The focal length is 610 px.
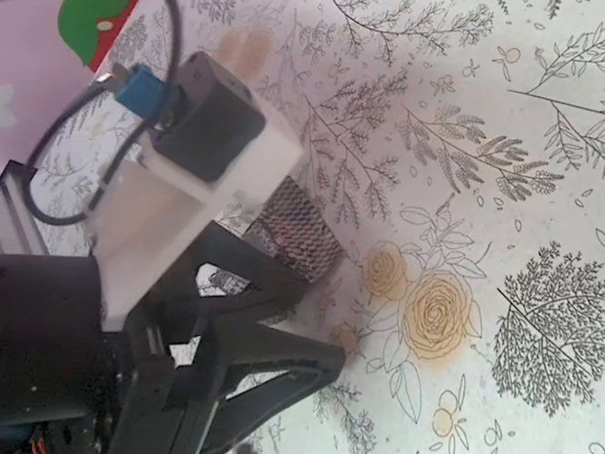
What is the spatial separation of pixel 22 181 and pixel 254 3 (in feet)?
1.155

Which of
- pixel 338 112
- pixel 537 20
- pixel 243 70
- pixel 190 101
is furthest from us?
pixel 243 70

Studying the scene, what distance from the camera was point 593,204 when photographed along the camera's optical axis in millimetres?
241

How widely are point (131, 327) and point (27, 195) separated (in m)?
0.435

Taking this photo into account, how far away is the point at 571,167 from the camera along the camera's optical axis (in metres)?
0.253

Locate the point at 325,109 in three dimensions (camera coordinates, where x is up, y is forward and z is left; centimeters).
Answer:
(7.1, 38.9, -1.7)

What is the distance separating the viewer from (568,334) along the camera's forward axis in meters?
0.236

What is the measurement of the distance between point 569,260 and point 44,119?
63.9 centimetres

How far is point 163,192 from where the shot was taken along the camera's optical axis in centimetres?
24.1

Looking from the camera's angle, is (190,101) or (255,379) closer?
(190,101)

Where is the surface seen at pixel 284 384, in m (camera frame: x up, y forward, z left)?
(-0.064, 0.293, 0.005)

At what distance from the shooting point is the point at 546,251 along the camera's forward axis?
0.252 meters

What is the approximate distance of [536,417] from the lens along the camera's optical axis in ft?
0.783

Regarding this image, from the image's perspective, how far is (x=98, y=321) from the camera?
0.829 feet

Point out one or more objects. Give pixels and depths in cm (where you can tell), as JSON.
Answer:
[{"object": "blue plug", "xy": [143, 87]}, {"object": "white bracket", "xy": [182, 201], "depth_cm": 23.6}]

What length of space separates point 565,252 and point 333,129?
0.174 m

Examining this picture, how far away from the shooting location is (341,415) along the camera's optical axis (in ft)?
1.024

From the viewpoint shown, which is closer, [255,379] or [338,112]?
[255,379]
